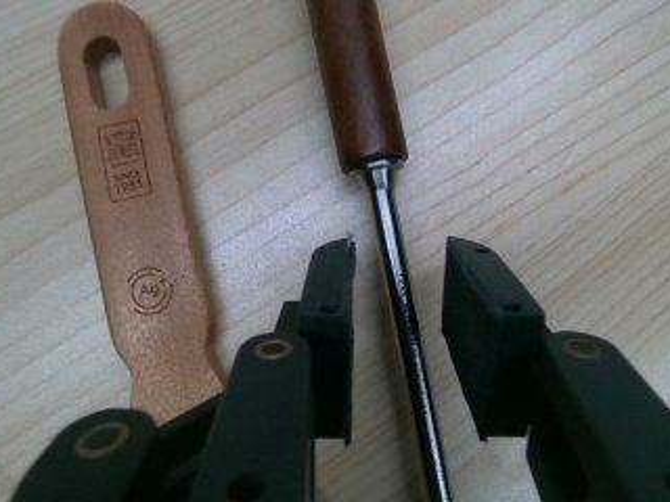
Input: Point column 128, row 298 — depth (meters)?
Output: Around 0.115 m
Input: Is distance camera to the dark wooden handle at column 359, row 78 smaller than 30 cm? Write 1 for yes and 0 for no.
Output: 1
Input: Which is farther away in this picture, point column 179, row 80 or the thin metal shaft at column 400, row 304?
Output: Point column 179, row 80
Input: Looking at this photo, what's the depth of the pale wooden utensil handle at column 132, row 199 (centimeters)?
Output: Around 11.6 cm
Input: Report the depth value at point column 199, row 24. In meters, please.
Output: Around 0.129 m
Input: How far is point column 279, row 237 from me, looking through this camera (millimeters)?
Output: Around 123 mm
